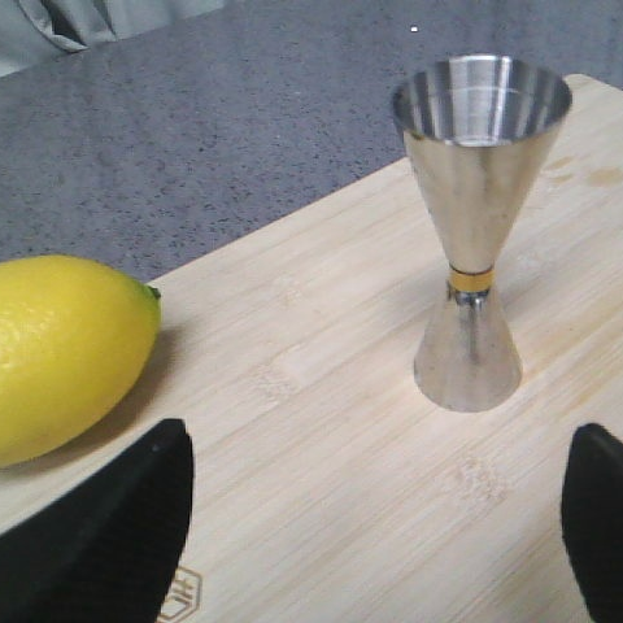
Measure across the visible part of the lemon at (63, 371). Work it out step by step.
Real size ≈ 6.3 cm
Opposite edges: (63, 256), (63, 443)
Size in the image = 443 - 256 = 187 px
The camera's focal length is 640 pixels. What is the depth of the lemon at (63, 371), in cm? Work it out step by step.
Depth = focal length × real size / size in the image = 640 × 6.3 / 187 = 21.6 cm
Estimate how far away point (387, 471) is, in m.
0.217
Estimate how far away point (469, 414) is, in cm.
23.2
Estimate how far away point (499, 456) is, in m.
0.219
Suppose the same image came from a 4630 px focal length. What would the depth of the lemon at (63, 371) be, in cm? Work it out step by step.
Depth = focal length × real size / size in the image = 4630 × 6.3 / 187 = 156.0 cm
